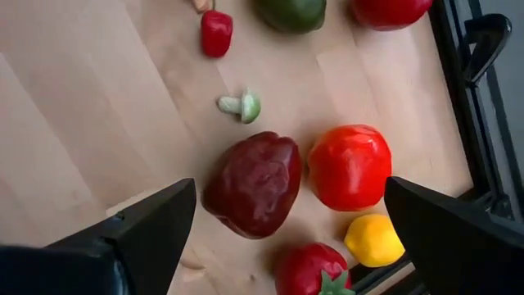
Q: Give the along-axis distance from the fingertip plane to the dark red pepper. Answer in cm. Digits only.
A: 7.4
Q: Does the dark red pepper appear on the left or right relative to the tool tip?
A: left
